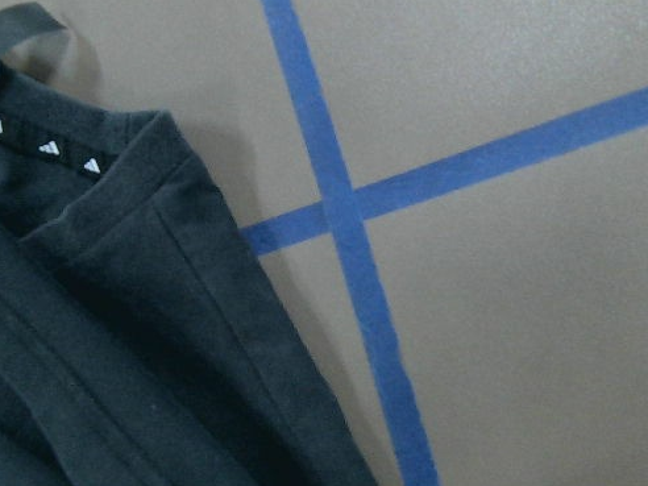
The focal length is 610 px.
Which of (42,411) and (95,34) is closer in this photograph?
(42,411)

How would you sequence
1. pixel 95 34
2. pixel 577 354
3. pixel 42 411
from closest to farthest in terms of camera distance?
pixel 577 354, pixel 42 411, pixel 95 34

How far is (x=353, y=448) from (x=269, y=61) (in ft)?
0.390

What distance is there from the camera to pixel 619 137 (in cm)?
16.2

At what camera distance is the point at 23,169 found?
0.197 meters

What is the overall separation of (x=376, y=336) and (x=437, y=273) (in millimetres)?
25

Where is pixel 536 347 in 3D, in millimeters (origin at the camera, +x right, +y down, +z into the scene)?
(56, 27, 162)

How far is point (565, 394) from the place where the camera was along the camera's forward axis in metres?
0.158

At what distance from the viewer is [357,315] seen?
0.565 feet

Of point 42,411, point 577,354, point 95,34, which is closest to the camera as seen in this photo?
point 577,354

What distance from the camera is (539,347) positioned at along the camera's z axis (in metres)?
0.162

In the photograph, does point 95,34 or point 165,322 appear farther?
point 95,34

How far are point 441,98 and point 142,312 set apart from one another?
0.107m

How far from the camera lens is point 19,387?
0.182 metres

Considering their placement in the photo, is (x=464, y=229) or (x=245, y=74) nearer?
(x=464, y=229)

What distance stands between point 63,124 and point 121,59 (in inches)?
1.15

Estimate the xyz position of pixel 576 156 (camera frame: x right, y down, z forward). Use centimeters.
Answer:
(6.8, -2.3, 16.5)

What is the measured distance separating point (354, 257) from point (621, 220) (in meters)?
0.071

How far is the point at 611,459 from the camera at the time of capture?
0.154 meters

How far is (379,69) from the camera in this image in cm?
18.3

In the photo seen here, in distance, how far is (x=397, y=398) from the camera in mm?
167

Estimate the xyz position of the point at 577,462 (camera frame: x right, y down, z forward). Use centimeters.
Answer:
(6.4, 5.6, 15.6)

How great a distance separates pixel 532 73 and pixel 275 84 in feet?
0.248
